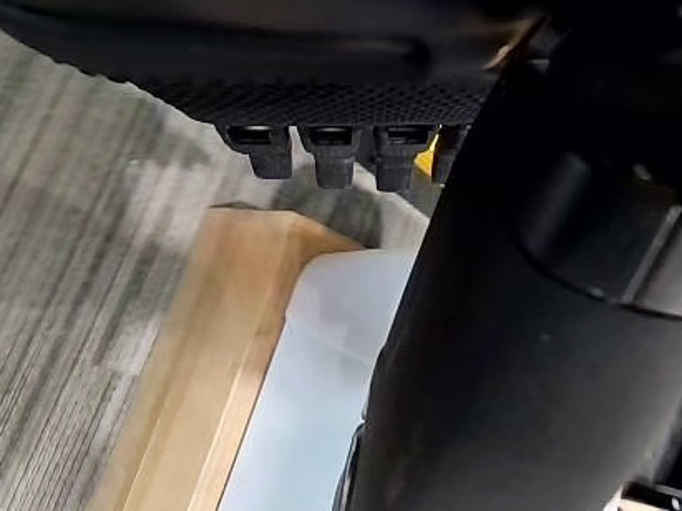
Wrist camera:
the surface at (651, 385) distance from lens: 60 millimetres
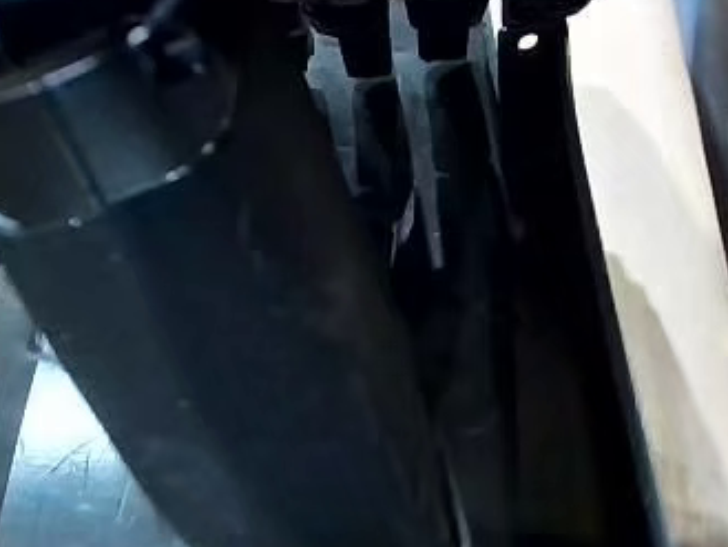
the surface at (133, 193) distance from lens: 55 millimetres
